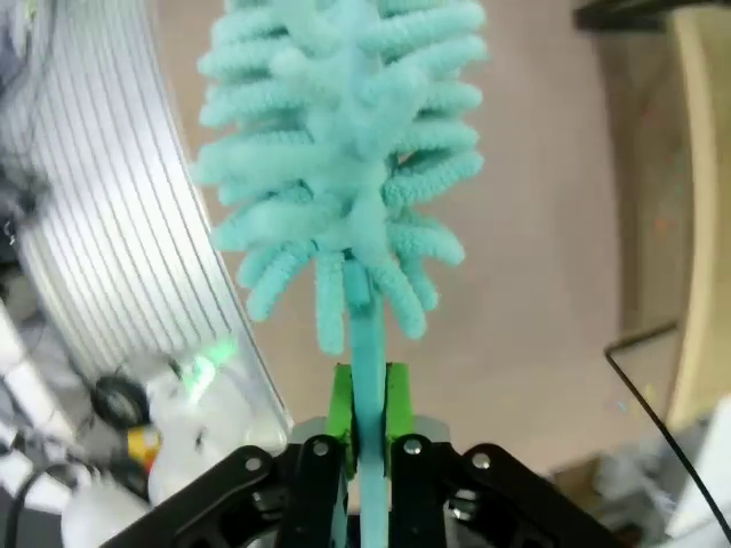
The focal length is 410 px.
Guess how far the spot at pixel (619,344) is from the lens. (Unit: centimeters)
It's 48.0 cm away.
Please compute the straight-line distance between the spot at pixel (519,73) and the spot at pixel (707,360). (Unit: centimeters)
approx 34.6 cm
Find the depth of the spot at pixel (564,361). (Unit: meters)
Depth: 0.492 m.
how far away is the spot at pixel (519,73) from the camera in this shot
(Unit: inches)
The camera is 14.2 in from the spot at pixel (519,73).
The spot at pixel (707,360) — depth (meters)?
About 0.300 m.
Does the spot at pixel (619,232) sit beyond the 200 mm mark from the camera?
Yes
